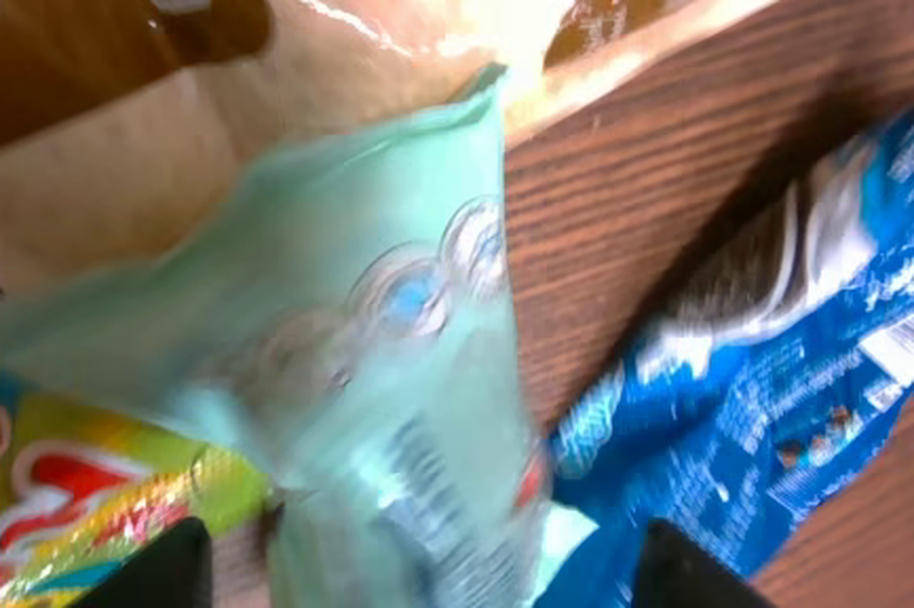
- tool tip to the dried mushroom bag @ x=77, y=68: 0.08 meters
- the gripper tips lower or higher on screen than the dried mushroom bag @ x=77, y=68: Lower
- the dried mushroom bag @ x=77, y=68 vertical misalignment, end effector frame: 0.06 meters up
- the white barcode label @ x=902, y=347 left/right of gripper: Right
